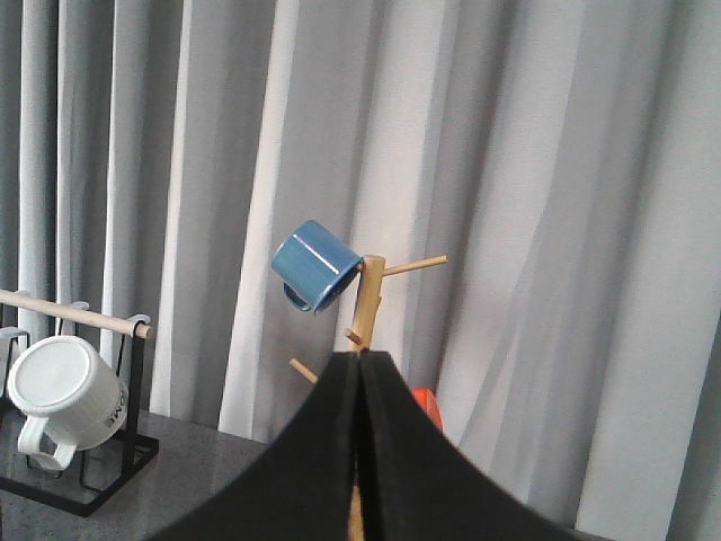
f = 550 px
what length is the cup at (71,397)
Roughly is fine. 12cm
